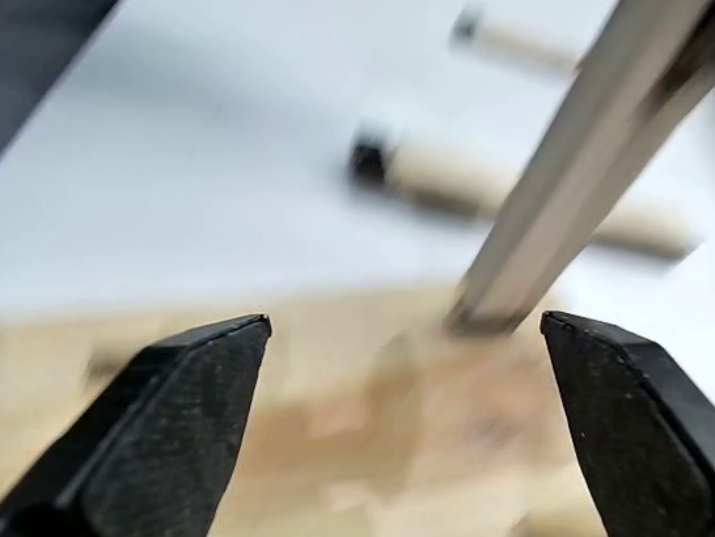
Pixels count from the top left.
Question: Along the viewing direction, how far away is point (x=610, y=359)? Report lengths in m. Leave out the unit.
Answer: 0.067

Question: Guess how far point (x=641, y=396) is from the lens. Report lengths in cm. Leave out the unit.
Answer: 5.7

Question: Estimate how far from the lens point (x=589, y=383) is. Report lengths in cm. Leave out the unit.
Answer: 7.4

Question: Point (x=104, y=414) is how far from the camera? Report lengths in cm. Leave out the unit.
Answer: 5.9

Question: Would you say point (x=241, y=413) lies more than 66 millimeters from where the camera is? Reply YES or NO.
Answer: YES

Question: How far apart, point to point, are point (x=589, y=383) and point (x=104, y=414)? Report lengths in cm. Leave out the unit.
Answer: 8.4

